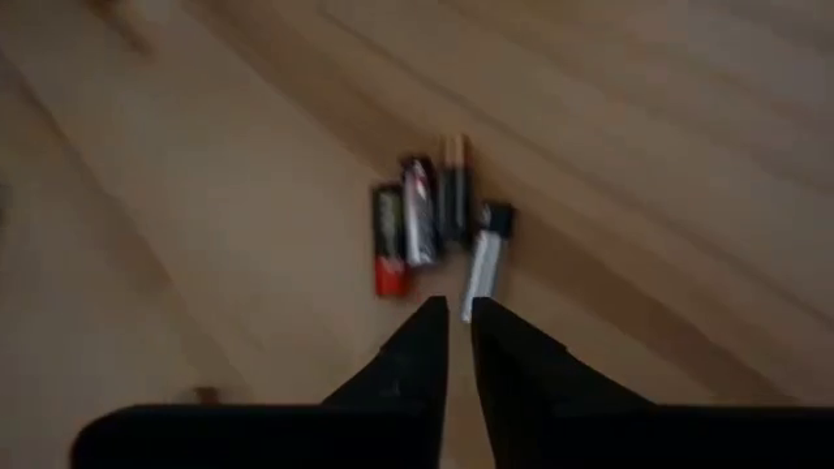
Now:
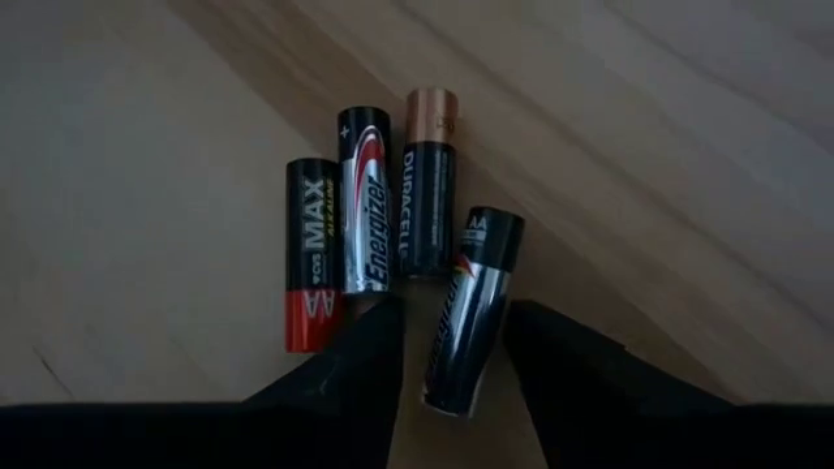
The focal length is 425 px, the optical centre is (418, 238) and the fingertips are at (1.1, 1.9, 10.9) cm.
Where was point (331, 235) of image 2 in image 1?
[398, 227]
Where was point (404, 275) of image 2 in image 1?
[442, 246]
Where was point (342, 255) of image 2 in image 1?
[404, 238]
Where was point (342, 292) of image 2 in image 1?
[405, 259]
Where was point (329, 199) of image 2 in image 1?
[396, 208]
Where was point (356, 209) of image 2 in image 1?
[411, 211]
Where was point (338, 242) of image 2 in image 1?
[402, 231]
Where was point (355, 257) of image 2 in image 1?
[412, 239]
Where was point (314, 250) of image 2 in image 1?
[388, 235]
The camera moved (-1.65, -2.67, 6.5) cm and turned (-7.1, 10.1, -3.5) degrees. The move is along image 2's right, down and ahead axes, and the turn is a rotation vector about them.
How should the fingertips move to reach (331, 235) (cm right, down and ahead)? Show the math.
Match in image 1: (398, 227)
Lens distortion: small
Corrected for the turn = (398, 227) rotated by (7.1, -10.1, 3.5) degrees = (323, 169)
Parallax in y = 169 - 235 = -66 px
Pixels from centre = 169 - 238 = -69 px
Depth = (focal length × move down - pixels from centre × move ahead) / parallax = (425 × (-2.67) - (-69) × 6.5) / (-66) = (-1134.75 - (-448.5)) / (-66) = -686.25 / (-66) = 10.4 cm
Right of the camera = (x - centre x) × depth / focal length = (331 - 418) × 10.4 / 425 = -2.1 cm
Down from the camera = (y - centre y) × depth / focal length = (235 - 238) × 10.4 / 425 = -0.1 cm
Offset = (right, down, depth) - fingertips = (-2.1, -0.1, 10.4) - (1.1, 1.9, 10.9) = (-3.2, -2.0, -0.5) cm
Is that point where the fingertips would close? no
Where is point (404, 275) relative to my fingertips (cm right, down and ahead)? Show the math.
Match in image 1: (442, 246)
Lens distortion: small
Corrected for the turn = (442, 246) rotated by (7.1, -10.1, 3.5) degrees = (368, 192)
Parallax in y = 192 - 275 = -83 px
Pixels from centre = 192 - 238 = -46 px
Depth = (focal length × move down - pixels from centre × move ahead) / parallax = (425 × (-2.67) - (-46) × 6.5) / (-83) = (-1134.75 - (-299)) / (-83) = -835.75 / (-83) = 10.1 cm
Right of the camera = (x - centre x) × depth / focal length = (404 - 418) × 10.1 / 425 = -0.3 cm
Down from the camera = (y - centre y) × depth / focal length = (275 - 238) × 10.1 / 425 = 0.9 cm
Offset = (right, down, depth) - fingertips = (-0.3, 0.9, 10.1) - (1.1, 1.9, 10.9) = (-1.4, -1.0, -0.8) cm
Is that point where the fingertips would close? maybe
